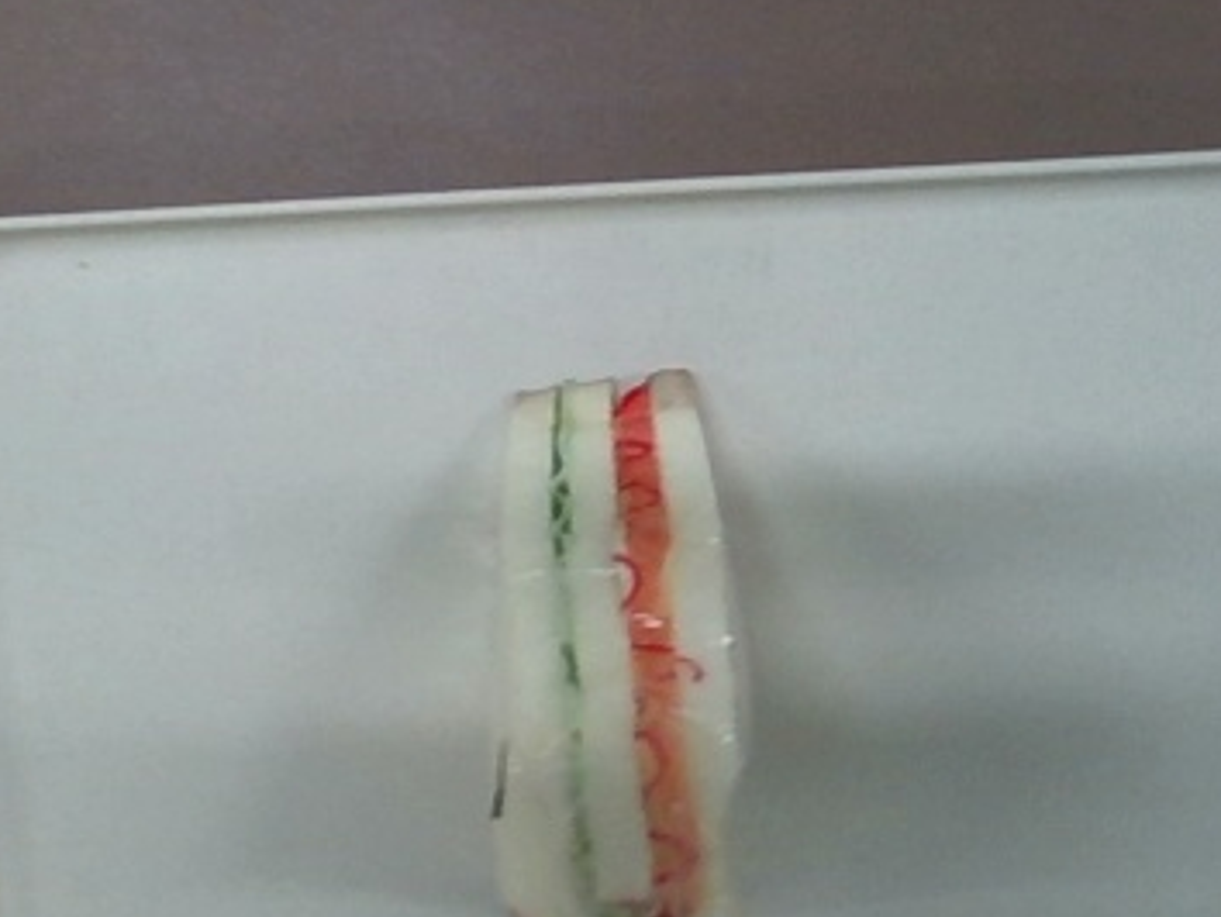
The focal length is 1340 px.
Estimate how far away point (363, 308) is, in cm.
35.2
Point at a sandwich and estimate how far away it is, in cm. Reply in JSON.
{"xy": [619, 677], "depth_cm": 29.2}
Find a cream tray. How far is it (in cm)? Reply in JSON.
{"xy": [208, 539], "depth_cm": 36.8}
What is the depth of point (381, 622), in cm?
36.8
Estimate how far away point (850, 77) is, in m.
0.33
